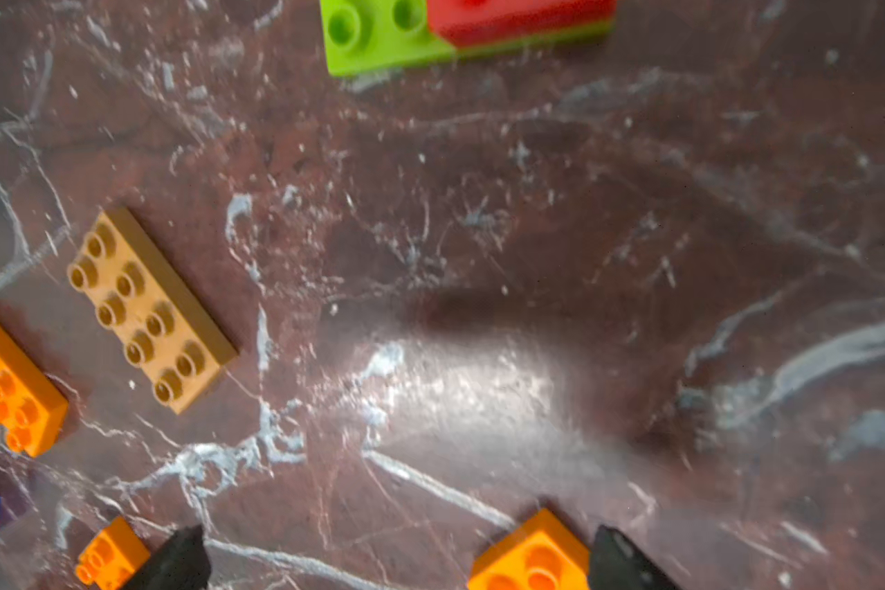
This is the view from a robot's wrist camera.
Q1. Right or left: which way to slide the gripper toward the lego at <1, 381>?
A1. My answer: left.

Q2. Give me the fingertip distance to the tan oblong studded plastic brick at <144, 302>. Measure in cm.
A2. Approximately 11.6 centimeters.

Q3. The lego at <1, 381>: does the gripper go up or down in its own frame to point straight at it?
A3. Move down.

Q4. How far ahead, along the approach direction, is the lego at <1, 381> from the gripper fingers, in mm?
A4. 100 millimeters in the pointing direction.

